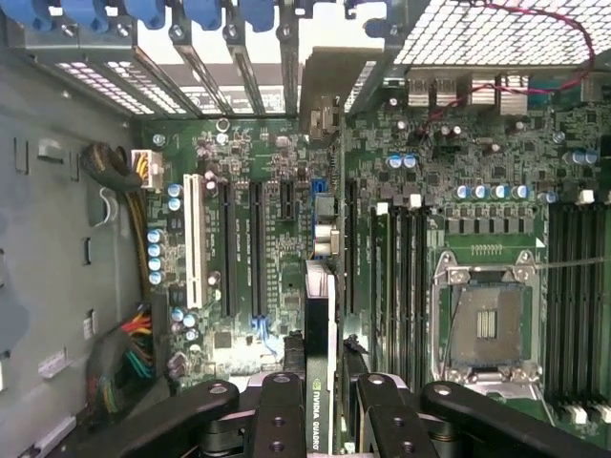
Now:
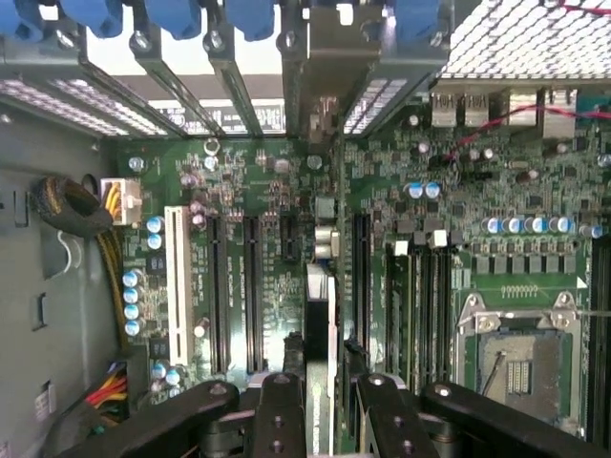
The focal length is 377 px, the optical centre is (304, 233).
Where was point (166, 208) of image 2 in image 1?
[185, 175]
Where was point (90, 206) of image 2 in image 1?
[124, 170]
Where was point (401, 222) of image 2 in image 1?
[383, 189]
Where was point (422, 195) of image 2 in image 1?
[401, 165]
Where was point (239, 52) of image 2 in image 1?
[248, 41]
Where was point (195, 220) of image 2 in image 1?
[209, 186]
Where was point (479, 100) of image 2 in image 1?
[448, 84]
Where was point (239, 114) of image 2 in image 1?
[247, 96]
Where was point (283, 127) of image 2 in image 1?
[282, 108]
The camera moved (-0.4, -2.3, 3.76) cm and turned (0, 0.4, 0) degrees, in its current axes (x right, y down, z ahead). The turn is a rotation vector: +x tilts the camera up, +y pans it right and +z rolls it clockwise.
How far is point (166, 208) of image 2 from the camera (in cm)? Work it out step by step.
Same point in image 1: (185, 175)
Lens distortion: small
Corrected for the turn = (185, 175) rotated by (0, -0.4, 0) degrees = (182, 175)
Shift in y = 175 - 208 = -33 px
Pixels from centre = 175 - 233 = -58 px
Depth = (focal length * move down - pixels from centre * move ahead) / shift = (377 * (-2.3) - (-58) * 3.76) / (-33) = (-867.1 - (-218.08)) / (-33) = -649.02 / (-33) = 19.7 cm
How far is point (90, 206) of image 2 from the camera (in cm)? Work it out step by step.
Same point in image 1: (124, 170)
Lens distortion: small
Corrected for the turn = (124, 170) rotated by (0, -0.4, 0) degrees = (121, 170)
Shift in y = 170 - 206 = -36 px
Pixels from centre = 170 - 233 = -63 px
Depth = (focal length * move down - pixels from centre * move ahead) / shift = (377 * (-2.3) - (-63) * 3.76) / (-36) = (-867.1 - (-236.88)) / (-36) = -630.22 / (-36) = 17.5 cm
